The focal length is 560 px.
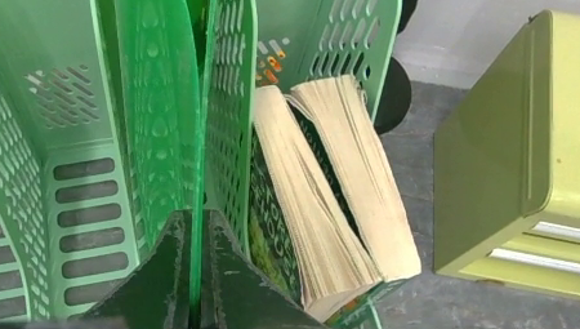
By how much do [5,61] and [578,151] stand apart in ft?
1.28

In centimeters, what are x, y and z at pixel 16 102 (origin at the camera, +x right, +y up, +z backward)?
(-21.7, 4.9, -41.3)

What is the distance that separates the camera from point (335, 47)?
0.40 metres

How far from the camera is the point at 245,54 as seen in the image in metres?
0.31

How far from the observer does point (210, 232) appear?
0.12 metres

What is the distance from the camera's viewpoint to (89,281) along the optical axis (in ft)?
1.52

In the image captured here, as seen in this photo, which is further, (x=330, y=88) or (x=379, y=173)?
(x=330, y=88)

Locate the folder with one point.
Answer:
(160, 36)

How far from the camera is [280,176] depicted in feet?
1.05

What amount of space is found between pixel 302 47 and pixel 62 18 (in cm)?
18.9

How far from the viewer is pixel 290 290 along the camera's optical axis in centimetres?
33.6

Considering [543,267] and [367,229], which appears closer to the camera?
[367,229]

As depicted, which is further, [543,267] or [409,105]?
[409,105]

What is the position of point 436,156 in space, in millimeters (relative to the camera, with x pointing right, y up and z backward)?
(141, 8, -579)

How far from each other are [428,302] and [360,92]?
245mm

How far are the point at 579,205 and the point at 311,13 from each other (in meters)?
0.22

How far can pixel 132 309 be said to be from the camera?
0.08 metres

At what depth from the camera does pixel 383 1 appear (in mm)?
324
